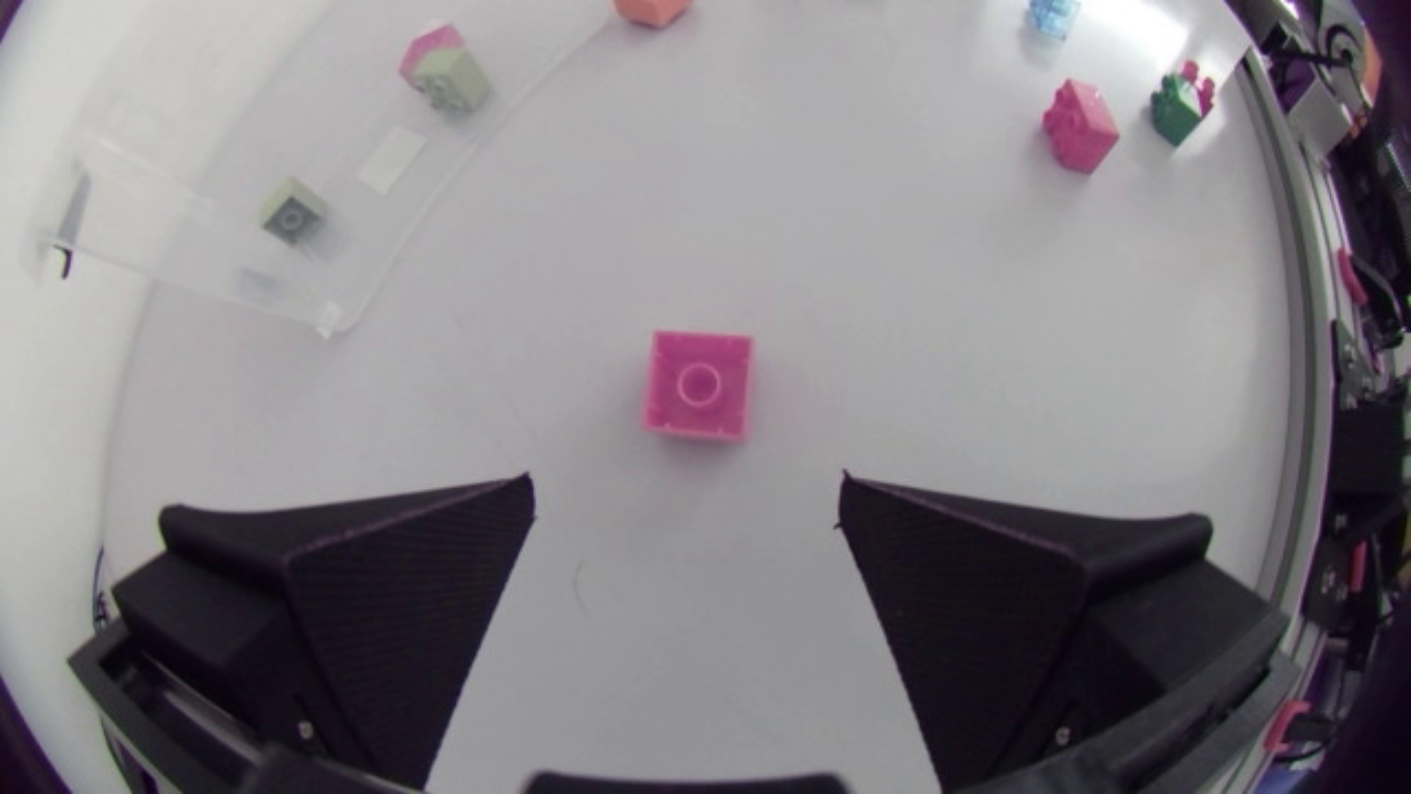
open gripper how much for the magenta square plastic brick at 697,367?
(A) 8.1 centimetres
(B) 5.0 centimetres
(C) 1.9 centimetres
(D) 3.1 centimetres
D
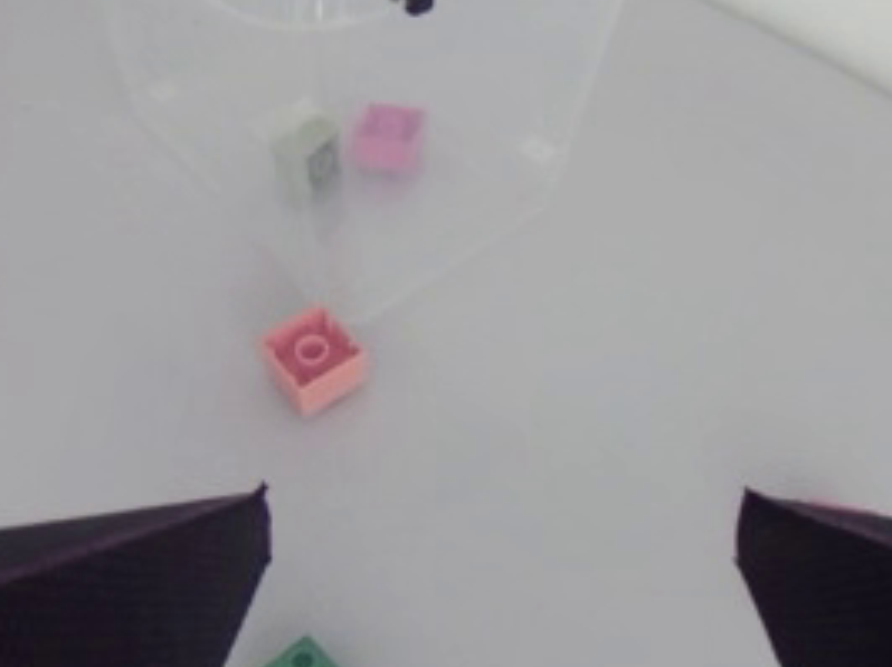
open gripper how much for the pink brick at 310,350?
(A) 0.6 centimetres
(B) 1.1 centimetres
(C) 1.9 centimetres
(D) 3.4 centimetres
D
